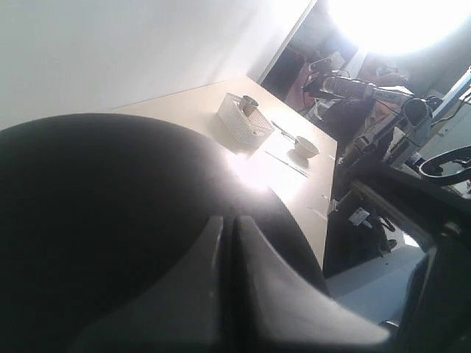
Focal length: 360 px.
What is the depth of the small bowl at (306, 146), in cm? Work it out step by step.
Actual size ≈ 9.5 cm
Edge pixels: (294, 141), (315, 155)
Size in pixels = sqrt((315 - 294)^2 + (155 - 141)^2) = 25 px
Distance from the camera = focal length * actual size / size in pixels = 360 * 9.5 / 25 = 136.8 cm
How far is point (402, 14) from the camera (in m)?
2.369
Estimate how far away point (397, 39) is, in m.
2.431
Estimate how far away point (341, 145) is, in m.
1.795
